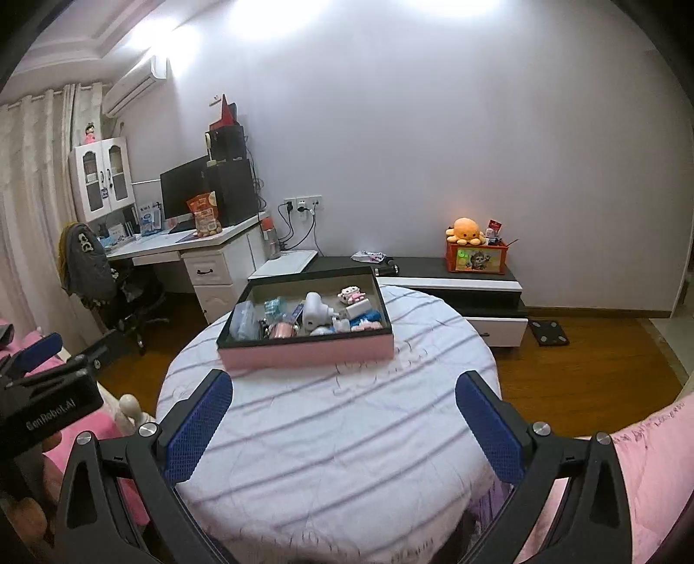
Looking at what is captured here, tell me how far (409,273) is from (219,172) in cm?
115.0

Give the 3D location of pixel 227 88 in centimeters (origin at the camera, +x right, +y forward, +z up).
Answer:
(-75.9, 123.9, 137.6)

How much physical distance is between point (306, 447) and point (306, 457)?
0.013 metres

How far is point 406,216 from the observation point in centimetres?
146.3

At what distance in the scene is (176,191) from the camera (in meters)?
1.505

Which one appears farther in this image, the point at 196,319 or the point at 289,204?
the point at 196,319

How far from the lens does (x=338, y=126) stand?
4.201 ft

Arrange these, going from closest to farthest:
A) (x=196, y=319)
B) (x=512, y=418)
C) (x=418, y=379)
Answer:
(x=512, y=418), (x=418, y=379), (x=196, y=319)

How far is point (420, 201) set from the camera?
1404mm

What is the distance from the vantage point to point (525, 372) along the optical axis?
1.124 m

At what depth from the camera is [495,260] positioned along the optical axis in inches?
48.99

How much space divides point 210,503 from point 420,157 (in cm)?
157.5

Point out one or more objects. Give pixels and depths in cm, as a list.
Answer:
- orange plush toy (466, 229): 122.0 cm
- low black cabinet (456, 282): 123.2 cm
- small pink-white toy (352, 295): 53.6 cm
- striped white cloth (347, 434): 29.4 cm
- white bottle (315, 309): 46.7 cm

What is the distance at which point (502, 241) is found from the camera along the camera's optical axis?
1.253 metres

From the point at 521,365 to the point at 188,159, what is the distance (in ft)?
8.343

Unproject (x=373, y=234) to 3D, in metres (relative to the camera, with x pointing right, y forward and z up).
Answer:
(0.187, 1.562, 0.379)

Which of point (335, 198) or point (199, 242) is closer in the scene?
point (199, 242)

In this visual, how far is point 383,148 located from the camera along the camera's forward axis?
1.298m
